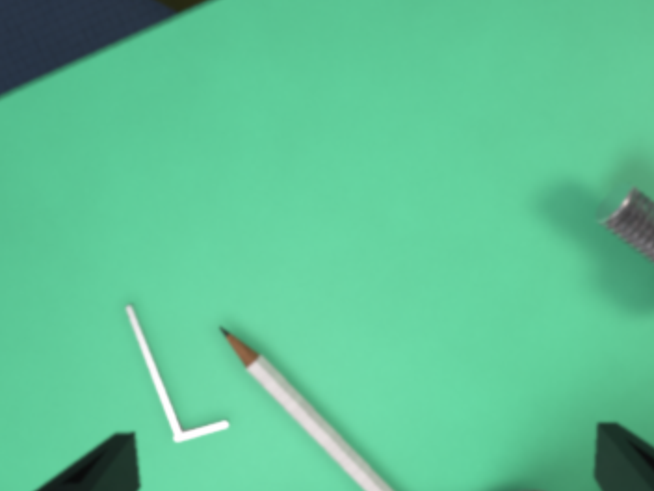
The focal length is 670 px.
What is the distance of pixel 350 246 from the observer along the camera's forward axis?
28.0cm

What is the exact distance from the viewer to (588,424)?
0.953 ft

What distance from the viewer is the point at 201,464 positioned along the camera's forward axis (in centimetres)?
30.3

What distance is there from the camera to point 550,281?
27.9 centimetres

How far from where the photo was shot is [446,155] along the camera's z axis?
10.67 inches
